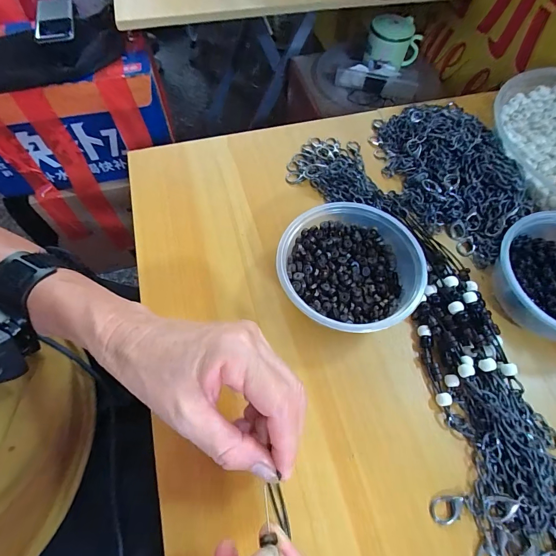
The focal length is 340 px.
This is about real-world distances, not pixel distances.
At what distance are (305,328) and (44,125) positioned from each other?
54.7 cm

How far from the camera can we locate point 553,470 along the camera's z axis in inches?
9.04

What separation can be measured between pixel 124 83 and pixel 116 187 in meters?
0.21

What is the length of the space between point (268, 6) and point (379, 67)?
23.5 centimetres

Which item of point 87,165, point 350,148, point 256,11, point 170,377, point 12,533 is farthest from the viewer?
point 87,165

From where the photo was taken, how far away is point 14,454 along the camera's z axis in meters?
0.26

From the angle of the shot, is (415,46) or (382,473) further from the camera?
(415,46)

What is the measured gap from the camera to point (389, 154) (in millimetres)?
374

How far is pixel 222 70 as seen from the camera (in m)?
1.27

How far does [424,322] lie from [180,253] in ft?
0.73

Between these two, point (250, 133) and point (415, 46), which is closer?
point (250, 133)

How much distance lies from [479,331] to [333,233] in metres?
0.14

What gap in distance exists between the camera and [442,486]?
0.23 meters

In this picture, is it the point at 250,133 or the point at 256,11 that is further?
the point at 256,11

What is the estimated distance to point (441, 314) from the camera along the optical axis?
0.27m

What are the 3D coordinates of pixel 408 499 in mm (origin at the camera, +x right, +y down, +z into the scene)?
(87, 148, 225)

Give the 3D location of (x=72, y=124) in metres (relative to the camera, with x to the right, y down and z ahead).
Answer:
(-0.335, -0.249, 0.550)

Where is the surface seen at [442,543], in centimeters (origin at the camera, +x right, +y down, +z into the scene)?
(10.5, 16.9, 21.5)

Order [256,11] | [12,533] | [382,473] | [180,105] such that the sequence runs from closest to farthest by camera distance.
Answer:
1. [382,473]
2. [12,533]
3. [256,11]
4. [180,105]

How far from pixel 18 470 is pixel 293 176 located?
1.159ft

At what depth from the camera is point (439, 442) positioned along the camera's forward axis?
24.4cm

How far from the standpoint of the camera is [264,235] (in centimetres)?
32.4

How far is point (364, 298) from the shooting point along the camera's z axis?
26.7 centimetres
